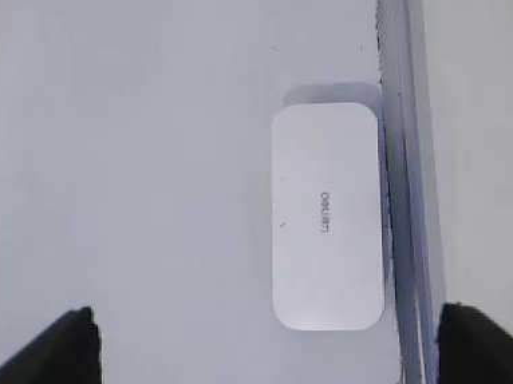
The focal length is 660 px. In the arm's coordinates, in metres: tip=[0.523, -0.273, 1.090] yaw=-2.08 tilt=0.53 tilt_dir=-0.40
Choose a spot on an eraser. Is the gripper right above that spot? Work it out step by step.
Eraser: at (328, 216)
Where the gripper would land: (288, 298)
Offset right in the picture ≈ 0.024 m
Offset up in the picture ≈ 0.047 m
Picture right, in the arm's axes = (cos(yaw), sin(yaw)) = (cos(-2.08), sin(-2.08)) = (-0.487, -0.873)
Picture up, in the arm's axes = (-sin(yaw), cos(yaw)) = (0.873, -0.487)
Move = offset right × picture right + offset up × picture up = 0.024 × (-0.487, -0.873) + 0.047 × (0.873, -0.487) = (0.029, -0.044) m
Goal = tip + move = (0.523, -0.273) + (0.029, -0.044) = (0.552, -0.317) m
Distance to move = √(0.029² + (-0.044)²) = 0.053 m
Lined up (within 0.02 m)? 0.053 ≥ 0.02, so no
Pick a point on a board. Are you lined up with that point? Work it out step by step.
Board: at (109, 115)
Where the gripper would land: (288, 298)
Offset right in the picture ≈ -0.116 m
Offset up in the picture ≈ 0.119 m
Picture right, in the arm's axes = (cos(yaw), sin(yaw)) = (cos(-2.08), sin(-2.08)) = (-0.487, -0.873)
Picture up, in the arm's axes = (-sin(yaw), cos(yaw)) = (0.873, -0.487)
Move = offset right × picture right + offset up × picture up = -0.116 × (-0.487, -0.873) + 0.119 × (0.873, -0.487) = (0.160, 0.043) m
Goal = tip + move = (0.523, -0.273) + (0.160, 0.043) = (0.683, -0.230) m
Distance to move = √(0.160² + 0.043²) = 0.166 m
Lined up (within 0.02 m)? 0.166 ≥ 0.02, so no
